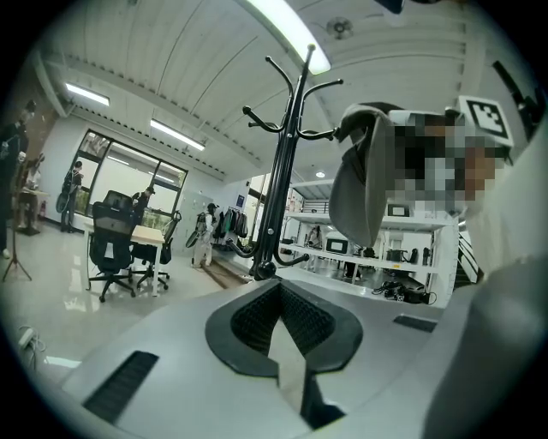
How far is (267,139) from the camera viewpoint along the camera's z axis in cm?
223.1

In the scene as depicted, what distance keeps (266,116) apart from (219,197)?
2.970m

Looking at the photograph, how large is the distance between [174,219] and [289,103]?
1.987 metres

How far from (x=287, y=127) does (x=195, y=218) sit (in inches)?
152.46

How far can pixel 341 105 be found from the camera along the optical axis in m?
1.250

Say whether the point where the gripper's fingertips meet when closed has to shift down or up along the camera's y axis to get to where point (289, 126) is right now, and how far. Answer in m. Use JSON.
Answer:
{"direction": "up", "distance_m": 0.291}

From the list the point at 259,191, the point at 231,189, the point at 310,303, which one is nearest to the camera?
the point at 310,303

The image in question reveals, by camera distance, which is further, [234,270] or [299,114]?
[234,270]

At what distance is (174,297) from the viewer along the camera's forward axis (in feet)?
4.184

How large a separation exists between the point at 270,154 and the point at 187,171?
2594 millimetres

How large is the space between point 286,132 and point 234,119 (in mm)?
2239

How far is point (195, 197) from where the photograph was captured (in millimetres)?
3348

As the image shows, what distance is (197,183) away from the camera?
343.7 centimetres

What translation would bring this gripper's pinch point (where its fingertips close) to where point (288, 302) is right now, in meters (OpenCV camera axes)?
(0.002, 0.008, -0.025)

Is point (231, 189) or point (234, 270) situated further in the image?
point (231, 189)

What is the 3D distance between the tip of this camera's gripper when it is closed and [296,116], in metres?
0.391

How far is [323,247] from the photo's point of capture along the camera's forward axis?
4.493ft

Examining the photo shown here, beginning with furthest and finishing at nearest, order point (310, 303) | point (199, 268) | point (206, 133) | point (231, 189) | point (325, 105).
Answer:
point (231, 189), point (199, 268), point (206, 133), point (325, 105), point (310, 303)

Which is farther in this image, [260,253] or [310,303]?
[260,253]

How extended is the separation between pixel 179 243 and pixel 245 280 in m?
2.267

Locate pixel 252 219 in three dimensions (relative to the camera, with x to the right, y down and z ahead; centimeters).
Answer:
(-91.5, 1.9, 491.1)

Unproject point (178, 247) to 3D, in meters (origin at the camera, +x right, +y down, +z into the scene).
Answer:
(-2.653, 0.785, 2.993)

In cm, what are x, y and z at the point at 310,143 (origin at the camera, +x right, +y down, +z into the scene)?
(62.0, -135.2, 209.9)

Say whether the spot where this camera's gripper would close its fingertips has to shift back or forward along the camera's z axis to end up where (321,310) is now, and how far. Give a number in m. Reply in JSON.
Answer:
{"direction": "back", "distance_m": 0.053}

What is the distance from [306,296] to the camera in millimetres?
73

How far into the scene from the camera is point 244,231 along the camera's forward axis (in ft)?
13.611

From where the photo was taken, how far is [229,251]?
13.444ft
